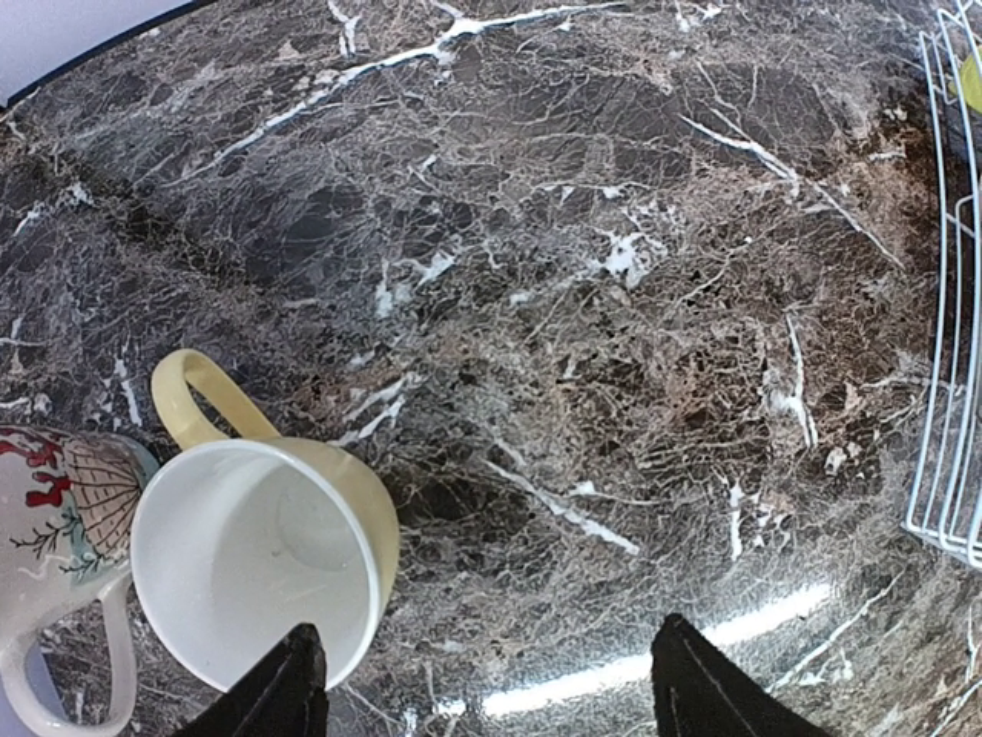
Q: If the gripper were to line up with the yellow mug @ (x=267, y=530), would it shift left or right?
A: left
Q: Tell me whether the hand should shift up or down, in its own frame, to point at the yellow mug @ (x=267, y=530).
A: down
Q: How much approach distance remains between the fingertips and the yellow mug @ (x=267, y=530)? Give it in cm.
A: 10.7
